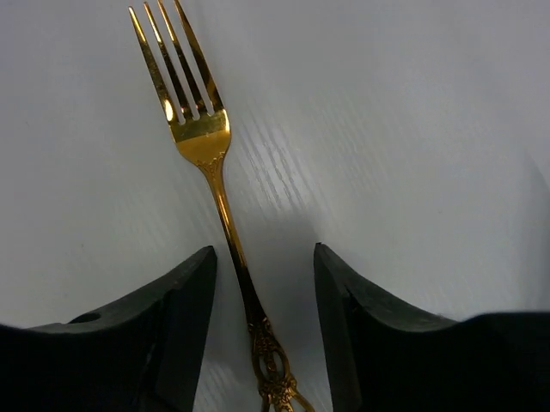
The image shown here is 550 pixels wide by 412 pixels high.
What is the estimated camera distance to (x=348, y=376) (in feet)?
0.259

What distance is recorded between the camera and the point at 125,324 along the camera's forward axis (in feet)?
0.217

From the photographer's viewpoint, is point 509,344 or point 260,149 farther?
point 260,149

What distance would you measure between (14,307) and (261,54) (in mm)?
160

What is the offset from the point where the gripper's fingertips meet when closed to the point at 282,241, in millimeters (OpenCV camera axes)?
(8, -5, 1)

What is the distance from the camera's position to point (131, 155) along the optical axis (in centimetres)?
15.4

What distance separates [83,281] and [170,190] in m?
0.056

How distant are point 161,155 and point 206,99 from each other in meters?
0.033

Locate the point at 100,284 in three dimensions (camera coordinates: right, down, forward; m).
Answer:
(-0.079, 0.034, 0.150)

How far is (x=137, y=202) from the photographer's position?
0.152 m

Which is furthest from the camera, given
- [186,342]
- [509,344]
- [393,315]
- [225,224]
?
[225,224]

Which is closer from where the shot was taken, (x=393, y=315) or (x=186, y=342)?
(x=393, y=315)

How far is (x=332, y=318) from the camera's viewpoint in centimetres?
10.2

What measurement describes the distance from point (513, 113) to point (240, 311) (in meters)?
0.152

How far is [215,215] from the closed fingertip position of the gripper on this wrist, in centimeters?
2.8

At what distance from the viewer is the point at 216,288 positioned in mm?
148

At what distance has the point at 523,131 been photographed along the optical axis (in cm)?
15.3

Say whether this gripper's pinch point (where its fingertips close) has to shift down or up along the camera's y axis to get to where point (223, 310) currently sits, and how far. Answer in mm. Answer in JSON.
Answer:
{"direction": "down", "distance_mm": 25}

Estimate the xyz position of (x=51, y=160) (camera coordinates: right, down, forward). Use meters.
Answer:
(-0.104, -0.022, 0.155)

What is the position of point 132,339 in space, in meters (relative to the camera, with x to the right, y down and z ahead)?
(-0.027, 0.025, 0.063)

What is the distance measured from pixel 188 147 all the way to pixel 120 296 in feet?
0.238

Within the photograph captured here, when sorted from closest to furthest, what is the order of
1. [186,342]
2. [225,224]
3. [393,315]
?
[393,315] < [186,342] < [225,224]

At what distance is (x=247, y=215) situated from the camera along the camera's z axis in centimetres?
15.1

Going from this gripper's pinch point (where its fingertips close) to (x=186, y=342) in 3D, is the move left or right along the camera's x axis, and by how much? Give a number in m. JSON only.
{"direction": "left", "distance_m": 0.021}

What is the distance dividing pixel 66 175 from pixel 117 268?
0.049 m

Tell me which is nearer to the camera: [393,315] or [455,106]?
[393,315]

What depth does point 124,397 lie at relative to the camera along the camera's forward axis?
0.212 feet
